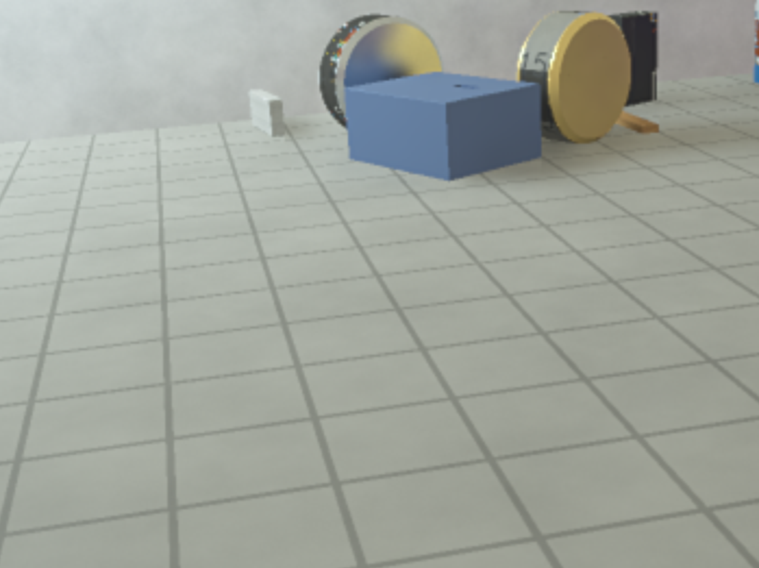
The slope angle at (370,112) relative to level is 90°.
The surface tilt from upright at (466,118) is 0°.
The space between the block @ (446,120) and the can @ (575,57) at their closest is 0.6 centimetres.
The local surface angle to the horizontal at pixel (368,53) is 90°.
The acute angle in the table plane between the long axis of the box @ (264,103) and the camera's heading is 20°.
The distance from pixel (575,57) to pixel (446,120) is 11.0 centimetres.
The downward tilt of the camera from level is 18°.
